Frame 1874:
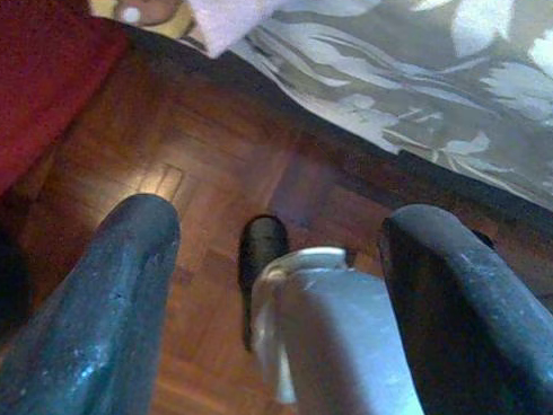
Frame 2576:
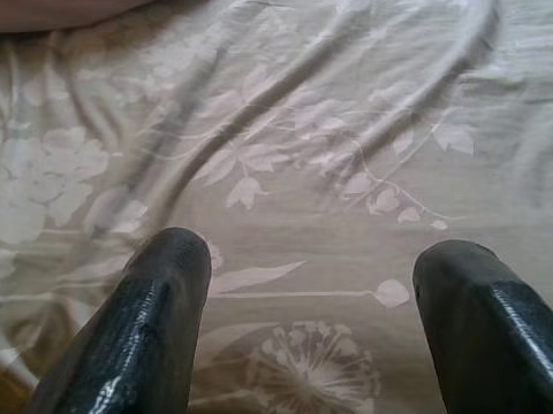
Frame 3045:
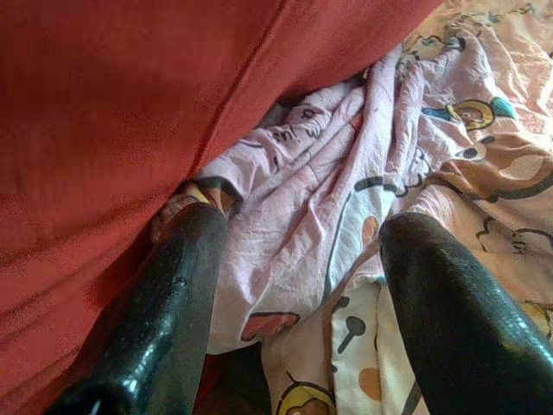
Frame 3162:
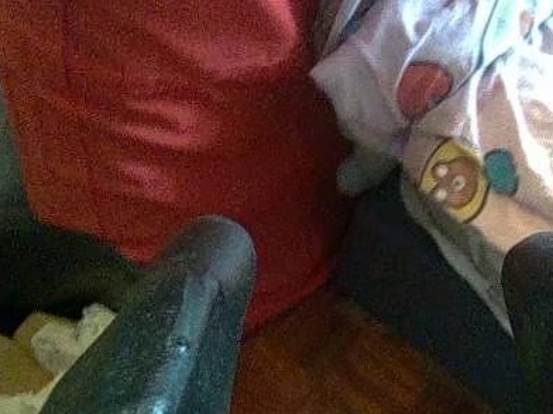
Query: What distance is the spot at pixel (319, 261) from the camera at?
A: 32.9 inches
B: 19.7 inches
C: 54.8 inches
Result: A: 32.9 inches
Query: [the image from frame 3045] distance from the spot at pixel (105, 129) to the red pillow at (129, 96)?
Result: 0.5 inches
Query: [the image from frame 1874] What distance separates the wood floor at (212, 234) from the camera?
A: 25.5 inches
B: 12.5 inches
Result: A: 25.5 inches
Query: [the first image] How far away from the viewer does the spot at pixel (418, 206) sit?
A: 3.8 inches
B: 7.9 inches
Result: A: 3.8 inches
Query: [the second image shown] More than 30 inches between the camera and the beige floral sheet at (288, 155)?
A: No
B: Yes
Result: A: No
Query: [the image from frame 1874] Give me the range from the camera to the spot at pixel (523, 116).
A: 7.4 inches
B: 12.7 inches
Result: B: 12.7 inches
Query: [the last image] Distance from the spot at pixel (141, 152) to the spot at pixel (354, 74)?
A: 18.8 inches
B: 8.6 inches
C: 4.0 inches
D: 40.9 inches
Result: B: 8.6 inches
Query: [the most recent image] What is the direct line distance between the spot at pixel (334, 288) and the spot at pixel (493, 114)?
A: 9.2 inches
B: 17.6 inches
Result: B: 17.6 inches
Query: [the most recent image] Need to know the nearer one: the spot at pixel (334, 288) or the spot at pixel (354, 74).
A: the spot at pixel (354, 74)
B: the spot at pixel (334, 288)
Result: A: the spot at pixel (354, 74)
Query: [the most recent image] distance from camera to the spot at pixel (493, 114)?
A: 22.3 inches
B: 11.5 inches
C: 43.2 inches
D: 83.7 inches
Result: A: 22.3 inches
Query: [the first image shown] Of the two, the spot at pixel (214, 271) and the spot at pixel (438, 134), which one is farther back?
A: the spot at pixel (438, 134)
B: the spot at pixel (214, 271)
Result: B: the spot at pixel (214, 271)
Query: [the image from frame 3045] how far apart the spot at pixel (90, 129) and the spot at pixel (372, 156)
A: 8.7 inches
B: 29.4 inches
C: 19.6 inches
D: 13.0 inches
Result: D: 13.0 inches
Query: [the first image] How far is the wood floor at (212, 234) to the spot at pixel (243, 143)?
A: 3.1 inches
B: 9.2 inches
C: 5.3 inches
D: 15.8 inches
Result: C: 5.3 inches
